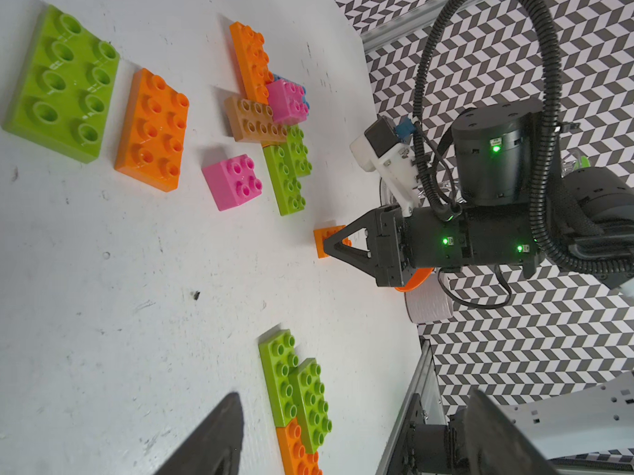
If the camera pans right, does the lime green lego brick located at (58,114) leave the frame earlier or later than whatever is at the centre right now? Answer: Earlier
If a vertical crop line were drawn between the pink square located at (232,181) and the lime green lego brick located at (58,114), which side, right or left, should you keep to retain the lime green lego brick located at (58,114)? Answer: Left
